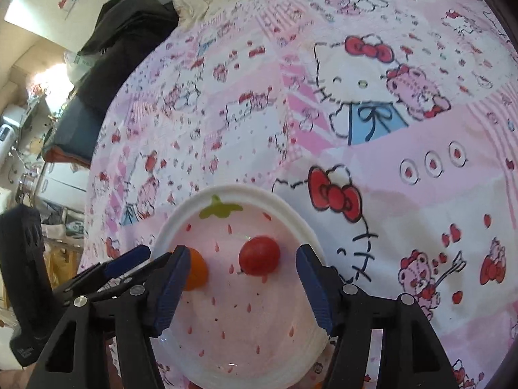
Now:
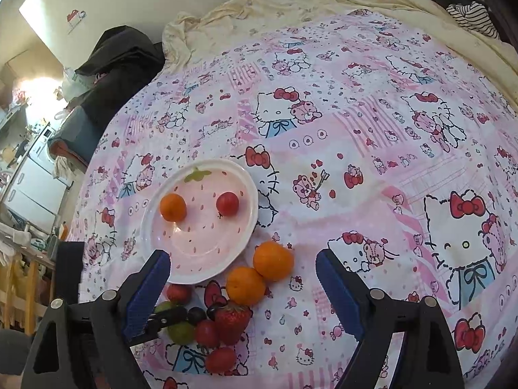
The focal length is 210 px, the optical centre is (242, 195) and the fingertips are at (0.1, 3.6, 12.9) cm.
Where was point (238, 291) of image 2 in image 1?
out of view
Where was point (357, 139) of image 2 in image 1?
[510, 182]
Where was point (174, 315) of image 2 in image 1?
out of view
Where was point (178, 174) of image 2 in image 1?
[189, 206]
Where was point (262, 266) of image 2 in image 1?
out of view
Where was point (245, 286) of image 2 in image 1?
out of view
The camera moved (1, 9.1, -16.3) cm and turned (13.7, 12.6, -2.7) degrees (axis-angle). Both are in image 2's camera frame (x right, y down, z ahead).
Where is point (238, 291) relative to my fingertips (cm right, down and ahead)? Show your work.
Same point in image 1: out of view, so can't triangulate
Depth ≈ 19.9 cm
Right of the camera ≈ -0.4 cm
Down from the camera ≈ 9.8 cm
Offset = (right, down, depth) - fingertips = (-0.4, 9.8, 19.9) - (0.1, 3.6, 12.9) = (-0.5, 6.2, 7.0) cm
Between the fingers? no
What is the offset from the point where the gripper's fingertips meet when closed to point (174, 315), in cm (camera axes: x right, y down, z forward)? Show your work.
Same point in image 1: out of view, so can't triangulate
Depth ≈ 18.9 cm
Right of the camera ≈ -7.3 cm
Down from the camera ≈ 12.8 cm
Offset = (right, down, depth) - fingertips = (-7.3, 12.8, 18.9) - (0.1, 3.6, 12.9) = (-7.4, 9.2, 6.0) cm
Between the fingers? no
